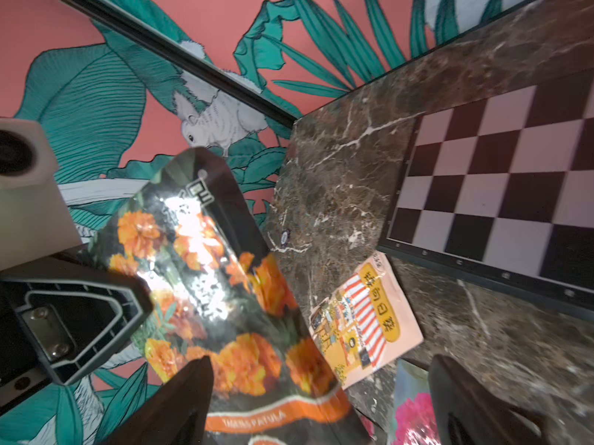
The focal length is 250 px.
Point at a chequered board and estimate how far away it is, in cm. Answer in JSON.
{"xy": [538, 187], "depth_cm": 16.4}
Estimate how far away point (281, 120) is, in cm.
72.0
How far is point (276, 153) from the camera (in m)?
0.744
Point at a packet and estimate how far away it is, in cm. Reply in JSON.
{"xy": [365, 329], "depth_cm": 29.3}
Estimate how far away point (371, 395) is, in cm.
26.6
